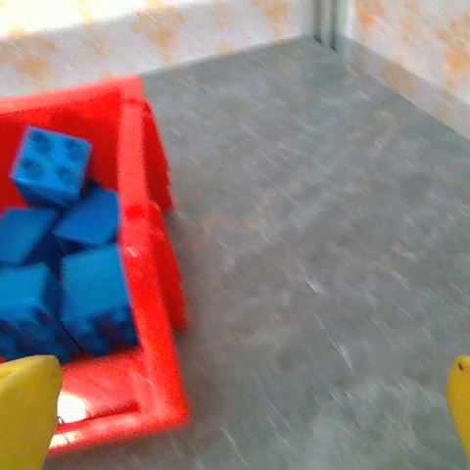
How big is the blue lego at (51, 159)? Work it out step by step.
Physical size ≈ 4.0 cm
Opposite edges: (40, 205), (58, 134)
Apparent size = √((58 − 40)² + (205 − 134)²) = 73 px
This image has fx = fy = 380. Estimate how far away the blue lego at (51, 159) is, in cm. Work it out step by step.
Distance from the camera = focal length × physical size / apparent size = 380 × 4.0 / 73 = 20.8 cm
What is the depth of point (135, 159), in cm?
16.4
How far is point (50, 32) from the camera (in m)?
0.393
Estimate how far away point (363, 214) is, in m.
0.240
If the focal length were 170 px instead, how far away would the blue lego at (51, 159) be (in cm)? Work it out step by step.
Distance from the camera = focal length × physical size / apparent size = 170 × 4.0 / 73 = 9.3 cm
